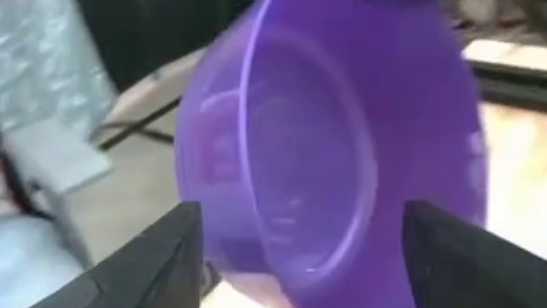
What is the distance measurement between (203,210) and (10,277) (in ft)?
2.430

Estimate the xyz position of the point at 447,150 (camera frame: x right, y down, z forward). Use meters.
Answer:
(0.061, -0.001, 0.190)

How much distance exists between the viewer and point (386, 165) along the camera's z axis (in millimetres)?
198

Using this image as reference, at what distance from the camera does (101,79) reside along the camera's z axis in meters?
2.935

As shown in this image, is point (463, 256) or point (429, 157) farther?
point (429, 157)

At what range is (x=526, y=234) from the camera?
1.510 ft

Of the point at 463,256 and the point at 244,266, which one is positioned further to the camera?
the point at 244,266

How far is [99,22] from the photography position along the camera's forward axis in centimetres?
255.4

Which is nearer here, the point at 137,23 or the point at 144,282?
the point at 144,282

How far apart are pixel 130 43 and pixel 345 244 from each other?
2.630m

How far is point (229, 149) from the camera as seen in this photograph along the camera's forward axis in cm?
12.3

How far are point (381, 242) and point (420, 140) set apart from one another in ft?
0.129

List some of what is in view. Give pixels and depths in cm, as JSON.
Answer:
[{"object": "bowl", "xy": [341, 158], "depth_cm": 19.2}]

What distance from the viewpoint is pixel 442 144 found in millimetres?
191

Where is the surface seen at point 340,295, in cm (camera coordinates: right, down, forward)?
(2.1, 4.4, 16.8)

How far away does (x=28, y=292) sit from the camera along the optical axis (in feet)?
2.455

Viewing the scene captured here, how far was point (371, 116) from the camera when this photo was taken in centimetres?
19.8
